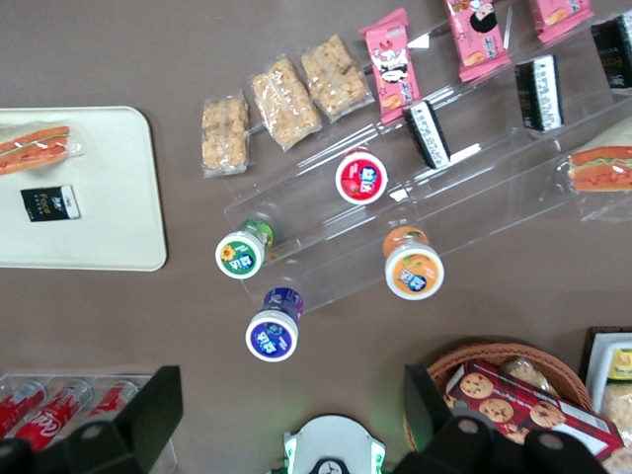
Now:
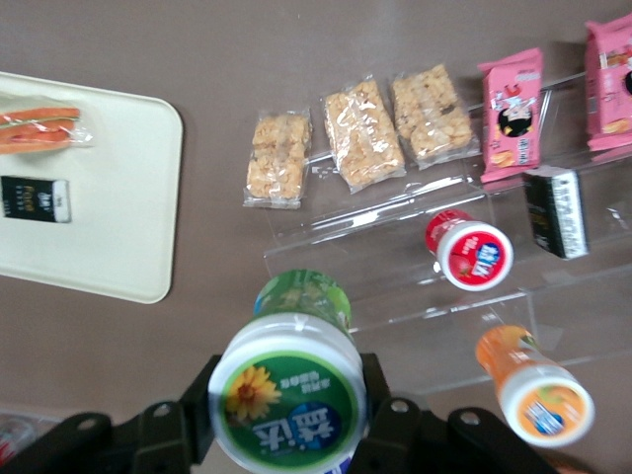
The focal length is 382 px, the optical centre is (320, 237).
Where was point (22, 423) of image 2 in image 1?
[80, 381]
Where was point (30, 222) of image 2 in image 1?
[50, 223]
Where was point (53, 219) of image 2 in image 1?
[67, 217]
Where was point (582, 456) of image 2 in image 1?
[521, 336]
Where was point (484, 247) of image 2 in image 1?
[364, 170]
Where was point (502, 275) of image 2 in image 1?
[381, 188]
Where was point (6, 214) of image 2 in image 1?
[31, 219]
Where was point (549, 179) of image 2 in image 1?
[409, 110]
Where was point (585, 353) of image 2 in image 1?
[506, 250]
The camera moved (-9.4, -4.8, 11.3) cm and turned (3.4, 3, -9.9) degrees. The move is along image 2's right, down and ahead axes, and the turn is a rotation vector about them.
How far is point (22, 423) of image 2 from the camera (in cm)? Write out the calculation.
Match in image 1: (80, 381)
Lens distortion: small
Without the rotation = (80, 381) rotated by (-3.4, -3, 9.9) degrees = (21, 365)
Parallax in y = 365 - 423 = -58 px
Pixels from centre = 365 - 237 = 128 px
Depth = (focal length * move down - pixels from centre * move ahead) / parallax = (382 * (-4.8) - 128 * 11.3) / (-58) = (-1833.6 - 1446.4) / (-58) = -3280 / (-58) = 56.6 cm
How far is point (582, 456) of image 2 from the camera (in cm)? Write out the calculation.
Match in image 1: (521, 336)
Lens distortion: small
Without the rotation = (521, 336) rotated by (-3.4, -3, 9.9) degrees = (478, 389)
Parallax in x = 478 - 582 = -104 px
Pixels from centre = 478 - 320 = 158 px
Depth = (focal length * move right - pixels from centre * move ahead) / parallax = (382 * (-9.4) - 158 * 11.3) / (-104) = (-3590.8 - 1785.4) / (-104) = -5376.2 / (-104) = 51.7 cm
